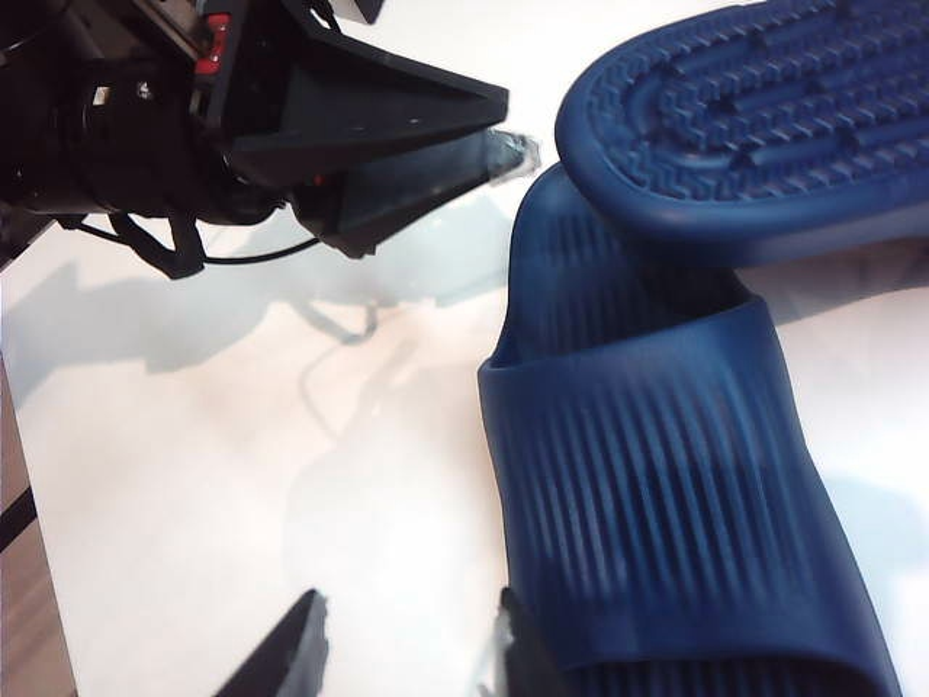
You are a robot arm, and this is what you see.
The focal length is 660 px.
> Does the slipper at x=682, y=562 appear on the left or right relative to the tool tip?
Right
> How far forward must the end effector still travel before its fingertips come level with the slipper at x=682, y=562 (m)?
0.064 m
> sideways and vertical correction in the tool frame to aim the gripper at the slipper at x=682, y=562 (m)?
0.065 m right / 0.064 m down
